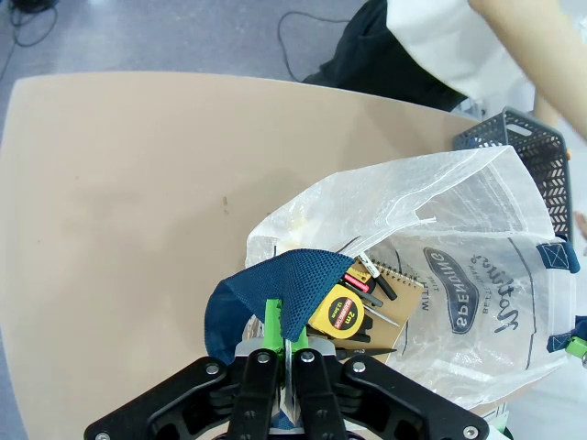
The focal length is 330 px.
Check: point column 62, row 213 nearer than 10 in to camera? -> no
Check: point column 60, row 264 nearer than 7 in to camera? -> no
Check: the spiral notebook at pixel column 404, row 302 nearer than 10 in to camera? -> no
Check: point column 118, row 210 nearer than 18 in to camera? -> yes
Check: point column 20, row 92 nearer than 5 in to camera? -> no
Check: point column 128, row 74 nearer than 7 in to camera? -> no
